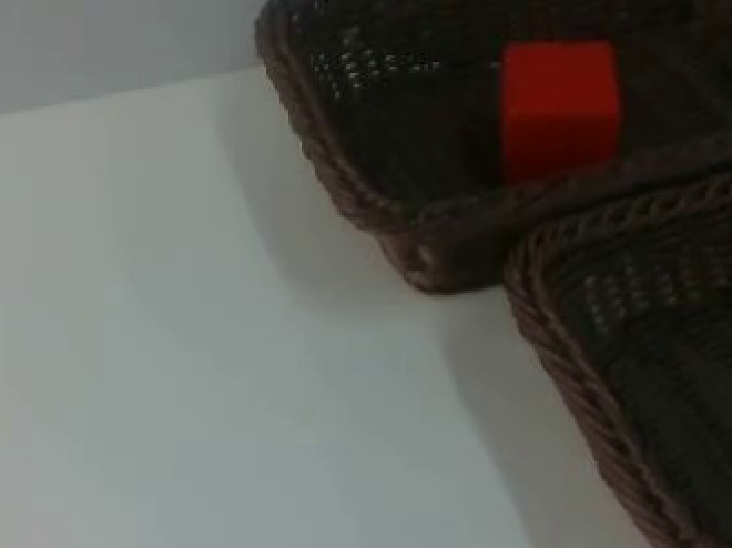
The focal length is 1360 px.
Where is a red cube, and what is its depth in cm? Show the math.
Location: (560, 85)
Endpoints: (502, 113), (619, 113)
Size in pixels = 619 - 502 = 117 px
Real size ≈ 5.1 cm
Depth = focal length × real size / size in pixels = 1360 × 5.1 / 117 = 59.3 cm
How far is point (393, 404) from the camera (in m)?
0.58
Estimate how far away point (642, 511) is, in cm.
46.5
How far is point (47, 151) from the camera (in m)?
0.71
